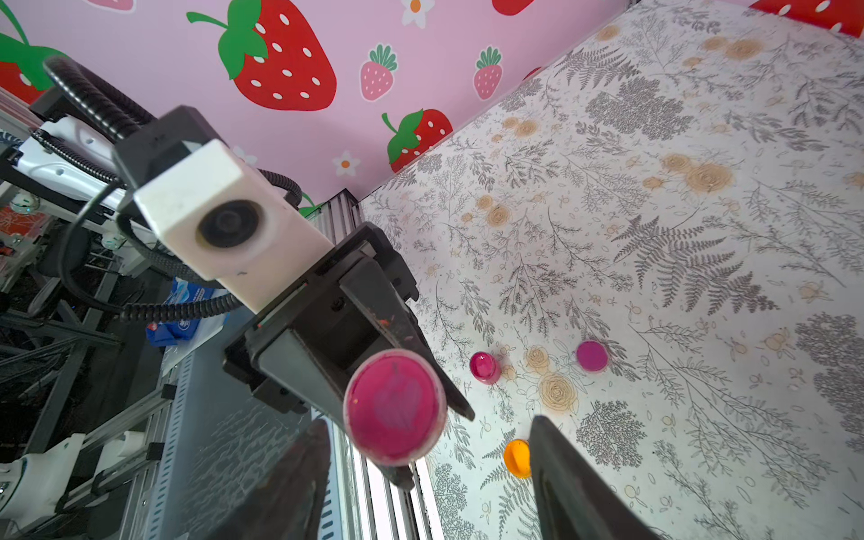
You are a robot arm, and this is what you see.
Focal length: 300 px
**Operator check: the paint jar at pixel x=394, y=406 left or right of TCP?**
left

